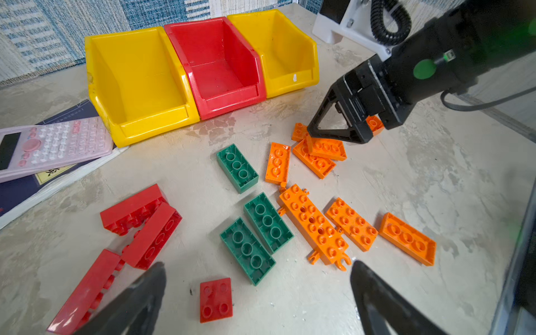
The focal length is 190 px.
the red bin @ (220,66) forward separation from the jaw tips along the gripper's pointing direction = 39.7 centimeters
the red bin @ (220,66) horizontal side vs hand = Left
